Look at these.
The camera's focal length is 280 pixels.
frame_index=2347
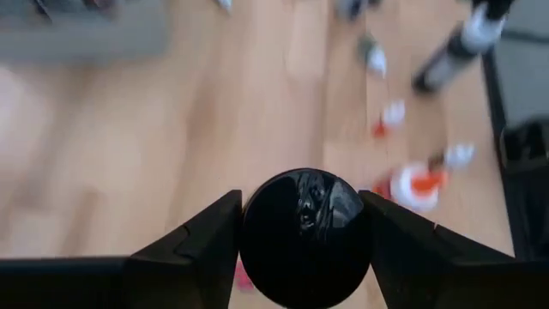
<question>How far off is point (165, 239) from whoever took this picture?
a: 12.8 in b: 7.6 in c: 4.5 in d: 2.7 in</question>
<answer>d: 2.7 in</answer>
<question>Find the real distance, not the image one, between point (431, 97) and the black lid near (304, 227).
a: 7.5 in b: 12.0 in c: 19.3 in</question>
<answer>b: 12.0 in</answer>
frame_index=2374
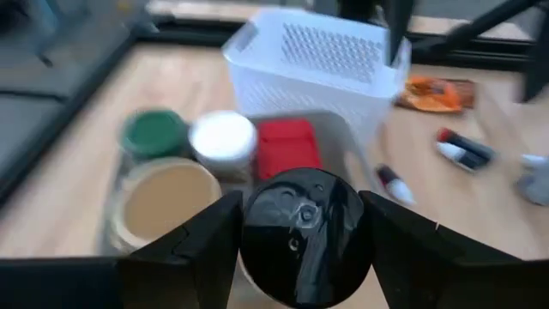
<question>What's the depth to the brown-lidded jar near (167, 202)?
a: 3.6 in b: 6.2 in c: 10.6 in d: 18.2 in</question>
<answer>b: 6.2 in</answer>
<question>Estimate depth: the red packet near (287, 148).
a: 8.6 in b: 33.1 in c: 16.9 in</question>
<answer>a: 8.6 in</answer>
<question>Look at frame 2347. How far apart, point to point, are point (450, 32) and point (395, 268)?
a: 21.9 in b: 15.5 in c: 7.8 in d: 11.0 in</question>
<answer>b: 15.5 in</answer>
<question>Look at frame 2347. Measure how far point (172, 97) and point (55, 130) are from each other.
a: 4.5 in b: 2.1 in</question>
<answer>a: 4.5 in</answer>
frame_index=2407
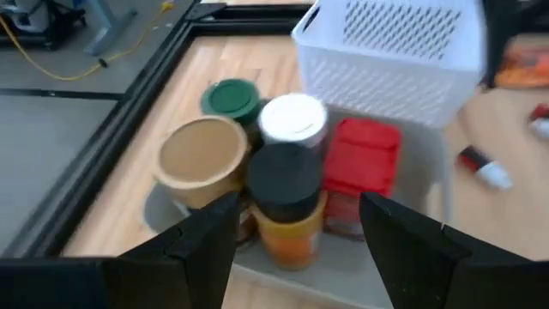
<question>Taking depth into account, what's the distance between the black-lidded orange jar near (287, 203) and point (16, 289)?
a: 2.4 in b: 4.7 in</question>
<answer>b: 4.7 in</answer>
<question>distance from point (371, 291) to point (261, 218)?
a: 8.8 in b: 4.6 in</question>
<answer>b: 4.6 in</answer>
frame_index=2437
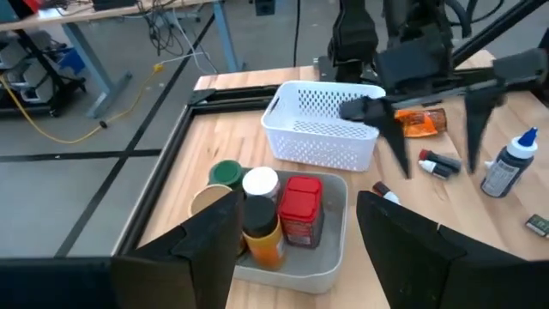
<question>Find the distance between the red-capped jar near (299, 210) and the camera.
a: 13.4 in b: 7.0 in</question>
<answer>a: 13.4 in</answer>
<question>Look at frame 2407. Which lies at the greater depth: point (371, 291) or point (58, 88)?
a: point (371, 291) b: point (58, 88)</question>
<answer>b: point (58, 88)</answer>
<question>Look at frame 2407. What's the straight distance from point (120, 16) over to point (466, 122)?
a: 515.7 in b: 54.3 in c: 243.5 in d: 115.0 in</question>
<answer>d: 115.0 in</answer>
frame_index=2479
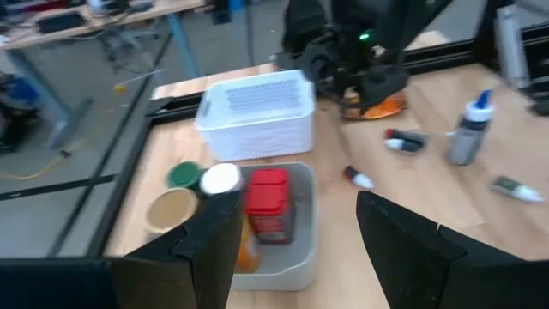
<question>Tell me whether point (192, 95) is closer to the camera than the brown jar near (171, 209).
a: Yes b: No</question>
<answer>b: No</answer>
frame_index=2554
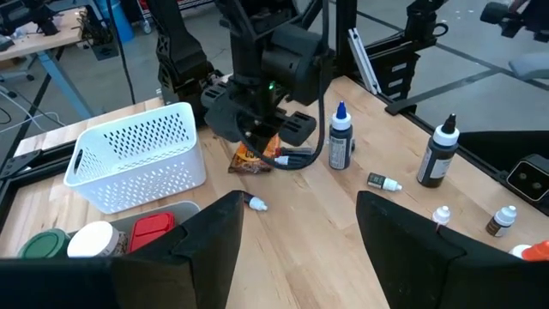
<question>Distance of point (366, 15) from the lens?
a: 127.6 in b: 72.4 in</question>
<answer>a: 127.6 in</answer>
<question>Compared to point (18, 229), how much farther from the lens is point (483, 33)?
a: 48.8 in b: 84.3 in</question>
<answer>b: 84.3 in</answer>
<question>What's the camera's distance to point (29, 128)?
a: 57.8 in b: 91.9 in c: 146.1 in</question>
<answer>b: 91.9 in</answer>
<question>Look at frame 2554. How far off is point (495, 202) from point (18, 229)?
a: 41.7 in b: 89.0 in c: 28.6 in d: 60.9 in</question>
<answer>c: 28.6 in</answer>
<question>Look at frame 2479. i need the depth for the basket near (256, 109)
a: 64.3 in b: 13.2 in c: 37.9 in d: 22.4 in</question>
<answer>d: 22.4 in</answer>
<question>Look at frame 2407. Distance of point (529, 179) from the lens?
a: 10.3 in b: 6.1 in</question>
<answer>a: 10.3 in</answer>
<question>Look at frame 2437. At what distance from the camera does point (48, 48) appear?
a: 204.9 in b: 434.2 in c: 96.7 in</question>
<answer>c: 96.7 in</answer>
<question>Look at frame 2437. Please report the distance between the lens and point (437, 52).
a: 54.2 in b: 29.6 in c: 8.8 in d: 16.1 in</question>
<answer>c: 8.8 in</answer>
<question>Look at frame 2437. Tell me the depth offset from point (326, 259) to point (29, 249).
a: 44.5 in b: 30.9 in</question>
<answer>a: 44.5 in</answer>
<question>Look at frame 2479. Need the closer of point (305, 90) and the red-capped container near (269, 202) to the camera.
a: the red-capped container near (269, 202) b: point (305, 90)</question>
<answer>a: the red-capped container near (269, 202)</answer>
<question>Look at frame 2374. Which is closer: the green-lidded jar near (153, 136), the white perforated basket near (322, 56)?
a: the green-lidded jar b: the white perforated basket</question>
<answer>a: the green-lidded jar</answer>
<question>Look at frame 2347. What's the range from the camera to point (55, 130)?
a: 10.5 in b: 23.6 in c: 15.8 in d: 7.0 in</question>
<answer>a: 10.5 in</answer>
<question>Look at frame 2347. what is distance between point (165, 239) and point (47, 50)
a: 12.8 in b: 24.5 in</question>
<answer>a: 12.8 in</answer>
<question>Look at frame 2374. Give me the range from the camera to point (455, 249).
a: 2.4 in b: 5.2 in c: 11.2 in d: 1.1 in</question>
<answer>a: 2.4 in</answer>
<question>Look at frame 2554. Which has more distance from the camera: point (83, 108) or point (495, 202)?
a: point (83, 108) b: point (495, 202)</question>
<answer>a: point (83, 108)</answer>
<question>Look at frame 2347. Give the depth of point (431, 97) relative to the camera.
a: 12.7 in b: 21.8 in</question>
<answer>a: 12.7 in</answer>
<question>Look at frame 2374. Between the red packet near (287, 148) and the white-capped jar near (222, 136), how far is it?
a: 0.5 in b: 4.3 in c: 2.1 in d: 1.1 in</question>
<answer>c: 2.1 in</answer>
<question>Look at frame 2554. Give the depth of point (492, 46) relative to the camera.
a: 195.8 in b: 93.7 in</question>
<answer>b: 93.7 in</answer>
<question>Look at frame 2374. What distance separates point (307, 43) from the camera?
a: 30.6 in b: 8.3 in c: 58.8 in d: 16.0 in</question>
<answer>d: 16.0 in</answer>
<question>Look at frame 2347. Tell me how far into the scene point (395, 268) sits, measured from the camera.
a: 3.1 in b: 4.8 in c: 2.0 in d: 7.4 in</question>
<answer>a: 3.1 in</answer>
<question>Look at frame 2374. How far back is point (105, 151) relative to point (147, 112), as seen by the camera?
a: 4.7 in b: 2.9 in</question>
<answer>a: 4.7 in</answer>
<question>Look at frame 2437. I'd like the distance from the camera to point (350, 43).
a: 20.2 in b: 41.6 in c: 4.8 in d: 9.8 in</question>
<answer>a: 20.2 in</answer>
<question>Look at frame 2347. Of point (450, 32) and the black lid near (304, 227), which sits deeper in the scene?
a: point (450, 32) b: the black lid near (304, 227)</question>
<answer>a: point (450, 32)</answer>
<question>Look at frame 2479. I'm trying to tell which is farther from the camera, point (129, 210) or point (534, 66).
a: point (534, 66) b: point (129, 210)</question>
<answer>a: point (534, 66)</answer>
